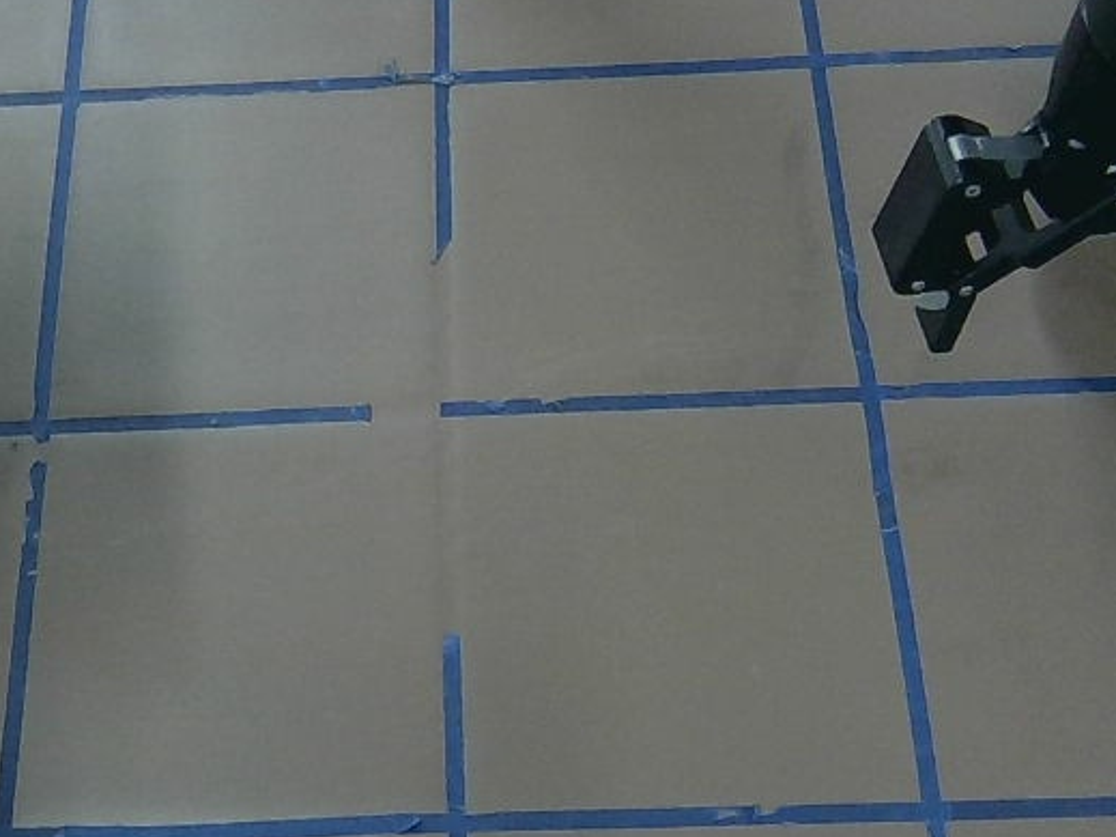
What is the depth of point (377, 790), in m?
0.796
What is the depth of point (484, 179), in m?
0.950
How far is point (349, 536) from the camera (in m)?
0.859
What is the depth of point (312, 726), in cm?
80.9
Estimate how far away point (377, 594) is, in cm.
83.9
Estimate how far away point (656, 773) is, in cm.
79.3
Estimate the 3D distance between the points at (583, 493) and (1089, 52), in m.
0.463
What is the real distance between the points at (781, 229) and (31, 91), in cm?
49.7
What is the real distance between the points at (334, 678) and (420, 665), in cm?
4.8
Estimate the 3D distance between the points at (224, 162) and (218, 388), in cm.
16.1
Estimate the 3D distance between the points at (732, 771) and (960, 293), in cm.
35.6
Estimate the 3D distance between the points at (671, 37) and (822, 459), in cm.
30.9
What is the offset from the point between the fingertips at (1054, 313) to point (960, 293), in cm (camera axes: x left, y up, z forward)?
4.8, 0.4, -3.7
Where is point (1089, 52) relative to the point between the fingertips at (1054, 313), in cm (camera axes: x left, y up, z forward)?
4.3, 6.4, -12.3
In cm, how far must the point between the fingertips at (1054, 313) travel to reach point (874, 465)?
31.3
